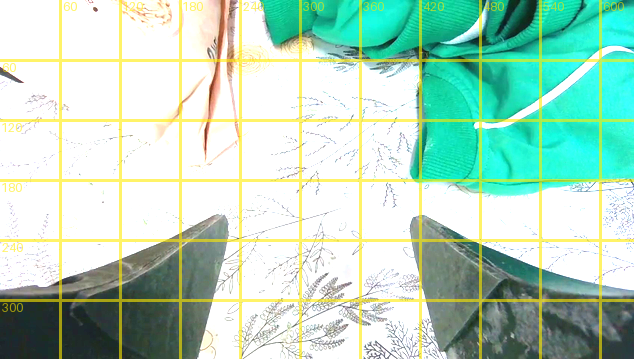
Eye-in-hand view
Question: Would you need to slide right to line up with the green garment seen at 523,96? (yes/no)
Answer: yes

